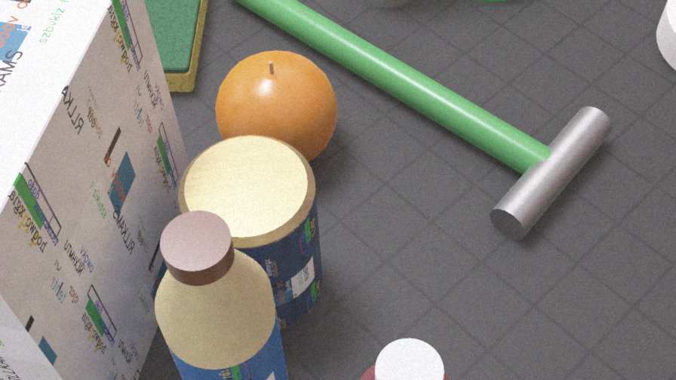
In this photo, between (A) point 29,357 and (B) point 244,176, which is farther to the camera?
(B) point 244,176

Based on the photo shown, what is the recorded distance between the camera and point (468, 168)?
1.966 ft

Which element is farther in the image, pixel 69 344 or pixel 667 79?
pixel 667 79

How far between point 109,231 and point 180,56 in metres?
0.226

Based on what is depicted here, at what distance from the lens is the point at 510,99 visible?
2.081 ft

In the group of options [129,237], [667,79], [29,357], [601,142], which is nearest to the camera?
[29,357]

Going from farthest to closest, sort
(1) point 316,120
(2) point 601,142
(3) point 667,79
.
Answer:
(3) point 667,79 → (2) point 601,142 → (1) point 316,120

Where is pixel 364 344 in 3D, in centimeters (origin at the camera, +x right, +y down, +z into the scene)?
(1.6, 9.4, 52.6)

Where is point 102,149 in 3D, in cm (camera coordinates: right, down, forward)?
(-11.2, -1.9, 41.0)

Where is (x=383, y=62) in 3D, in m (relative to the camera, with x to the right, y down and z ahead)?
(0.033, -0.093, 0.624)

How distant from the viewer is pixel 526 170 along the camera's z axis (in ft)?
1.898

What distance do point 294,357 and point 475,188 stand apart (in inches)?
6.76

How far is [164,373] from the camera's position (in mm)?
518

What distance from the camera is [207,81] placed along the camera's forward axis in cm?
65.1

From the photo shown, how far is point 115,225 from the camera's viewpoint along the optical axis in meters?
0.441

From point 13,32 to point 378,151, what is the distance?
0.288 metres

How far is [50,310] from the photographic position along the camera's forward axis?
0.384 metres

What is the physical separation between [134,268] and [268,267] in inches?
3.04

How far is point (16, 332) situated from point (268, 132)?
0.223 meters

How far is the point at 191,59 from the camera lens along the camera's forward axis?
2.090 ft

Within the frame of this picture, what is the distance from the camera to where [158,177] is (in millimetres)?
491

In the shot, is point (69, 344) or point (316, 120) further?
point (316, 120)

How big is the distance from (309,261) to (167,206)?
0.310 ft
